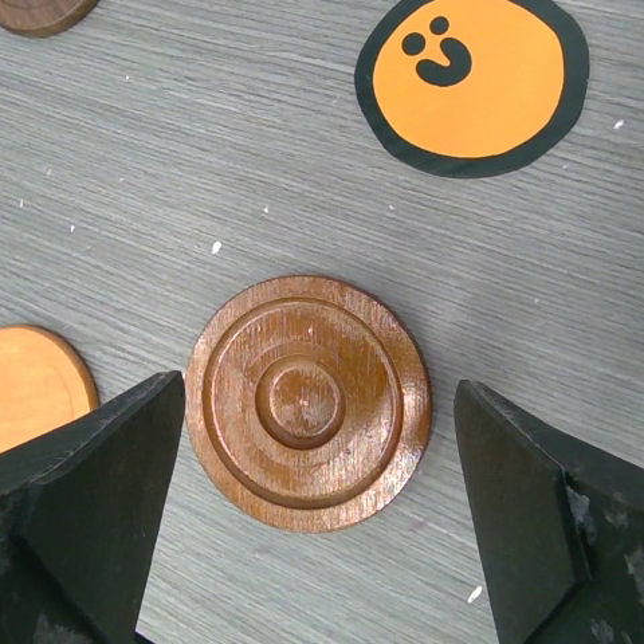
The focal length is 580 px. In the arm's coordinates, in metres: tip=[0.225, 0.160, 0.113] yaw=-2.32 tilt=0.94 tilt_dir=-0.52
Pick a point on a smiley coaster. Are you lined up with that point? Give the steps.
Smiley coaster: pixel (474, 66)
Spot straight below the gripper: (382, 372)
Offset right in the picture ≈ 0.036 m
Offset up in the picture ≈ 0.123 m
Picture right, in the arm's axes = (cos(yaw), sin(yaw)) = (cos(-2.32), sin(-2.32)) = (-0.681, -0.732)
Picture up, in the arm's axes = (-sin(yaw), cos(yaw)) = (0.732, -0.681)
Move = offset right × picture right + offset up × picture up = 0.036 × (-0.681, -0.732) + 0.123 × (0.732, -0.681) = (0.066, -0.110) m
Target = tip + move = (0.225, 0.160) + (0.066, -0.110) = (0.291, 0.050) m
Distance to move = √(0.066² + (-0.110)²) = 0.128 m
Lined up (within 0.02 m)? 0.128 ≥ 0.02, so no
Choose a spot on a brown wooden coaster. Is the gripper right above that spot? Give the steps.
Brown wooden coaster: pixel (307, 376)
Spot straight below the gripper: (382, 372)
Offset right in the picture ≈ -0.033 m
Offset up in the picture ≈ -0.002 m
Picture right, in the arm's axes = (cos(yaw), sin(yaw)) = (cos(-2.32), sin(-2.32)) = (-0.681, -0.732)
Picture up, in the arm's axes = (-sin(yaw), cos(yaw)) = (0.732, -0.681)
Move = offset right × picture right + offset up × picture up = -0.033 × (-0.681, -0.732) + (-0.002) × (0.732, -0.681) = (0.021, 0.026) m
Target = tip + move = (0.225, 0.160) + (0.021, 0.026) = (0.246, 0.186) m
Distance to move = √(0.021² + 0.026²) = 0.033 m
Lined up (within 0.02 m)? 0.033 ≥ 0.02, so no
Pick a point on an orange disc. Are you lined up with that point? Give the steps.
Orange disc: pixel (23, 389)
Spot straight below the gripper: (382, 372)
Offset right in the picture ≈ -0.184 m
Offset up in the picture ≈ -0.013 m
Picture right, in the arm's axes = (cos(yaw), sin(yaw)) = (cos(-2.32), sin(-2.32)) = (-0.681, -0.732)
Picture up, in the arm's axes = (-sin(yaw), cos(yaw)) = (0.732, -0.681)
Move = offset right × picture right + offset up × picture up = -0.184 × (-0.681, -0.732) + (-0.013) × (0.732, -0.681) = (0.116, 0.144) m
Target = tip + move = (0.225, 0.160) + (0.116, 0.144) = (0.341, 0.304) m
Distance to move = √(0.116² + 0.144²) = 0.185 m
Lined up (within 0.02 m)? 0.185 ≥ 0.02, so no
